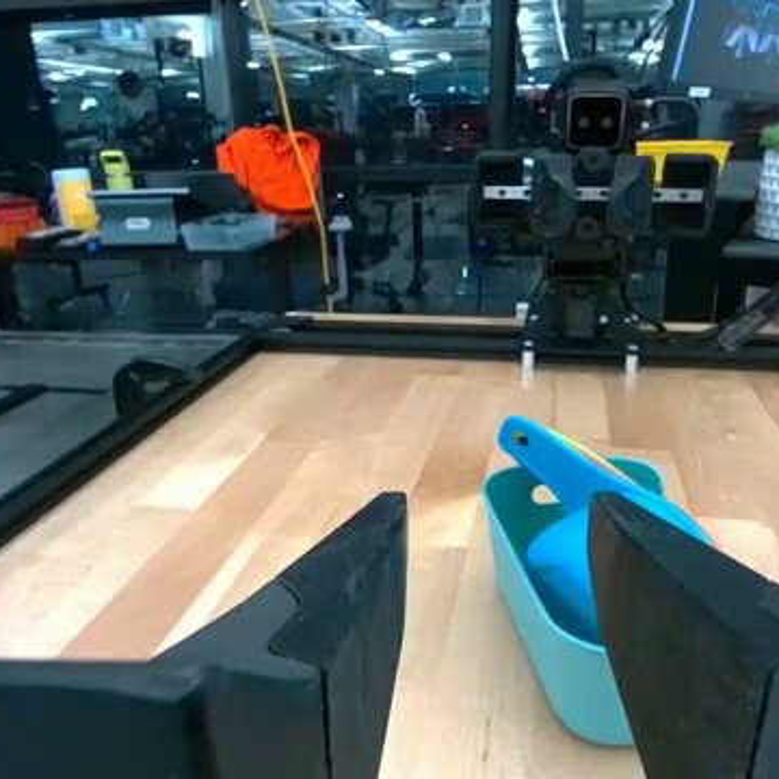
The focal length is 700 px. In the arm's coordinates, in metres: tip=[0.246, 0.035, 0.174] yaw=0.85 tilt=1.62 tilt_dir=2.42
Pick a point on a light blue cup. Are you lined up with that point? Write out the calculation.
Light blue cup: pixel (565, 552)
Where the gripper would land if it went straight down: below the image
Gap right in the image ≈ 0.048 m
Gap up in the image ≈ 0.171 m
Image right, in the arm's axes = (cos(yaw), sin(yaw)) = (cos(0.85), sin(0.85)) = (0.660, 0.751)
Image up, in the arm's axes = (-sin(yaw), cos(yaw)) = (-0.751, 0.660)
Move = gap right × image right + gap up × image up = 0.048 × (0.660, 0.751) + 0.171 × (-0.751, 0.660) = (-0.097, 0.149) m
Goal = tip + move = (0.246, 0.035) + (-0.097, 0.149) = (0.149, 0.184) m
Distance to move = √((-0.097)² + 0.149²) = 0.178 m
Lined up (within 0.02 m)? 0.178 ≥ 0.02, so no
